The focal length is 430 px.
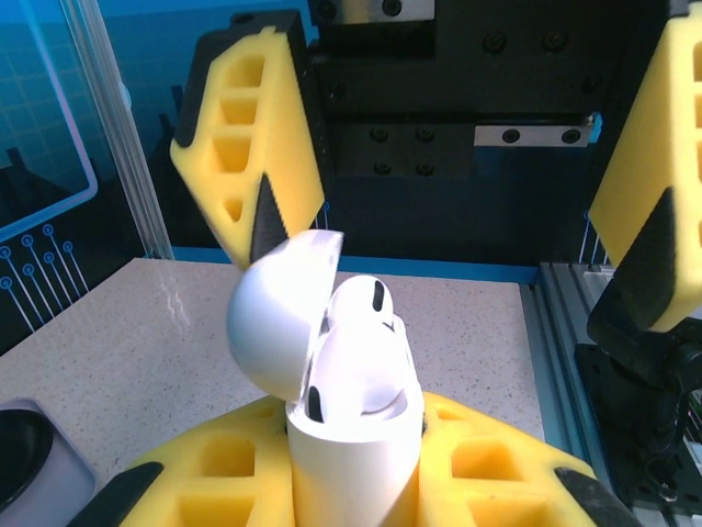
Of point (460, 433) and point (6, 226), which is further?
point (6, 226)

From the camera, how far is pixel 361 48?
0.458ft

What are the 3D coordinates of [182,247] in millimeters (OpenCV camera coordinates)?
(-348, -32, 880)

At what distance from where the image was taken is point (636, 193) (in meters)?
0.09

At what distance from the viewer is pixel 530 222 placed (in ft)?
2.22

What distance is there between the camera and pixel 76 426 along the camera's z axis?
0.47 m

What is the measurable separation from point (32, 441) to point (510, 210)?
68.4cm

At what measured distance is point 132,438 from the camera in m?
0.45

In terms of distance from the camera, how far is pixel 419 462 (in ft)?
0.21

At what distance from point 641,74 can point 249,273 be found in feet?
0.33

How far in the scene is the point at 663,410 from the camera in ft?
1.27

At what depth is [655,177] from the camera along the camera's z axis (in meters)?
0.09

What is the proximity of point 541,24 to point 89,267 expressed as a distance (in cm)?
79.8

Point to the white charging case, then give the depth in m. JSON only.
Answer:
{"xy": [357, 461], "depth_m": 0.057}

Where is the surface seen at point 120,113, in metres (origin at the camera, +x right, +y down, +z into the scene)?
(-0.403, -0.261, 0.739)

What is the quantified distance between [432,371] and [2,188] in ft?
2.07

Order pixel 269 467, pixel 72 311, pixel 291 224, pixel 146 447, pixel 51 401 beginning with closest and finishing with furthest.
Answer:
pixel 269 467
pixel 291 224
pixel 146 447
pixel 51 401
pixel 72 311

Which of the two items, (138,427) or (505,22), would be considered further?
(138,427)
